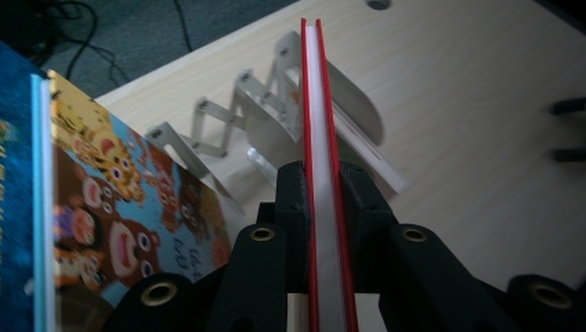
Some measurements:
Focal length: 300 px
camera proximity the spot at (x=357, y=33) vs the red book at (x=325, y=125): the red book at (x=325, y=125)
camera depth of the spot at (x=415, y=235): 7.3 centimetres
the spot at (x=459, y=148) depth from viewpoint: 44.1 centimetres
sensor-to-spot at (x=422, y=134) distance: 44.9 centimetres
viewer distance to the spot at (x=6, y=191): 12.5 centimetres
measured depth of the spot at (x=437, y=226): 39.2 centimetres
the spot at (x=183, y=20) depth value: 143.4 centimetres
